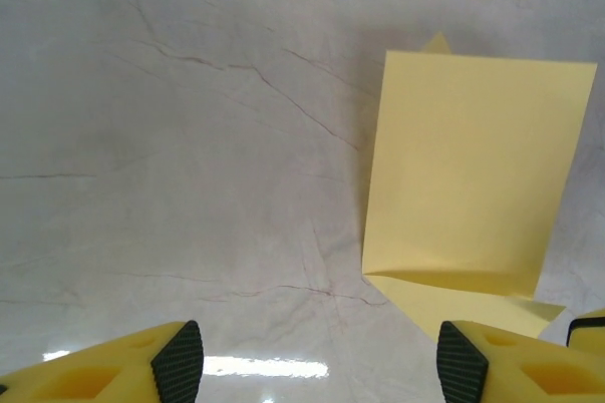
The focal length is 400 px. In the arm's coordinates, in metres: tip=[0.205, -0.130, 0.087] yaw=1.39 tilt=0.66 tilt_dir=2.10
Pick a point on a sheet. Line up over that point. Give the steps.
Sheet: pixel (472, 172)
Spot straight below the gripper: (224, 275)
Offset right in the picture ≈ 0.107 m
Offset up in the picture ≈ 0.040 m
Picture right, in the arm's axes = (cos(yaw), sin(yaw)) = (cos(1.39), sin(1.39)) = (0.180, 0.984)
Picture up, in the arm's axes = (-sin(yaw), cos(yaw)) = (-0.984, 0.180)
Move = offset right × picture right + offset up × picture up = 0.107 × (0.180, 0.984) + 0.040 × (-0.984, 0.180) = (-0.020, 0.112) m
Goal = tip + move = (0.205, -0.130) + (-0.020, 0.112) = (0.185, -0.018) m
Distance to move = √((-0.020)² + 0.112²) = 0.114 m
Lined up before the move (within 0.02 m)? 0.114 ≥ 0.02, so no
